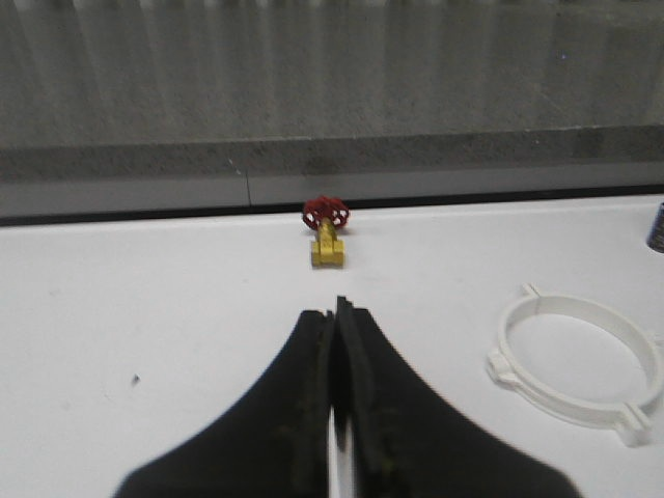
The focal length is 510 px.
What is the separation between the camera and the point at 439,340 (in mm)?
439

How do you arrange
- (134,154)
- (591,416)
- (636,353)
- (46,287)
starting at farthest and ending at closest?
1. (134,154)
2. (46,287)
3. (636,353)
4. (591,416)

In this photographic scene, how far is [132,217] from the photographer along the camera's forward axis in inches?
23.68

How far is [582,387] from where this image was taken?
0.397 meters

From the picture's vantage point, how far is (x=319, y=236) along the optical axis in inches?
20.86

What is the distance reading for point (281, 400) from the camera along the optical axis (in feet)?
0.260

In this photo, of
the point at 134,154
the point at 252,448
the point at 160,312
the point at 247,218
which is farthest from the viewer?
the point at 247,218

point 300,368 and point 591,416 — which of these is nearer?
point 300,368

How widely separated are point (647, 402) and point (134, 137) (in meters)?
0.527

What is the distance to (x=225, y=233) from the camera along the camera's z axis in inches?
22.64

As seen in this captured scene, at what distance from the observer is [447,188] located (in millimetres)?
605

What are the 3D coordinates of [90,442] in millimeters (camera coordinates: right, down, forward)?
(-172, 153, 364)

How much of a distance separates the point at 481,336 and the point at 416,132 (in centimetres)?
23.0

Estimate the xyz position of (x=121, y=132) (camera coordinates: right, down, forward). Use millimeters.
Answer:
(-231, -103, 561)

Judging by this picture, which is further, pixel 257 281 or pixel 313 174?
pixel 313 174

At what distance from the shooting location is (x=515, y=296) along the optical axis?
48.3 centimetres

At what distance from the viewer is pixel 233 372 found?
412 mm

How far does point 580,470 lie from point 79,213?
21.75 inches

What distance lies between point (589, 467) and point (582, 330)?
0.133 metres

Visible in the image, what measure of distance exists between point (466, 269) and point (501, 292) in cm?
4.3

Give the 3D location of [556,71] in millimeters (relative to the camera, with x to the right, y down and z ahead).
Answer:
(308, -213, 706)

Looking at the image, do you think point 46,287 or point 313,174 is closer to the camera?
point 46,287

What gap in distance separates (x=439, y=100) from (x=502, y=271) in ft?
0.761
